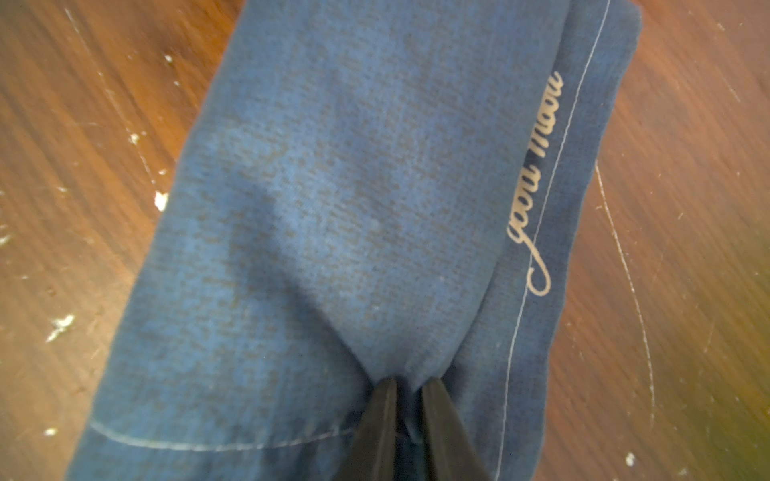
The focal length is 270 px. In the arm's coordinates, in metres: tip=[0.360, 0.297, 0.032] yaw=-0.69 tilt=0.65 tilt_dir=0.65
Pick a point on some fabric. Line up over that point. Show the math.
Fabric: at (335, 269)
Where the gripper would land: (390, 394)
Offset right in the picture ≈ -0.020 m
Offset up in the picture ≈ 0.040 m
Picture right, in the arm's axes = (cos(yaw), sin(yaw)) = (cos(-0.69), sin(-0.69)) = (0.771, -0.637)
Picture up, in the arm's axes = (-sin(yaw), cos(yaw)) = (0.637, 0.771)
Move = offset right × picture right + offset up × picture up = -0.020 × (0.771, -0.637) + 0.040 × (0.637, 0.771) = (0.010, 0.044) m
Target = tip + move = (0.360, 0.297) + (0.010, 0.044) = (0.370, 0.341) m
Distance to move = √(0.010² + 0.044²) = 0.045 m
Lined up before the move (within 0.02 m)? 0.045 ≥ 0.02, so no
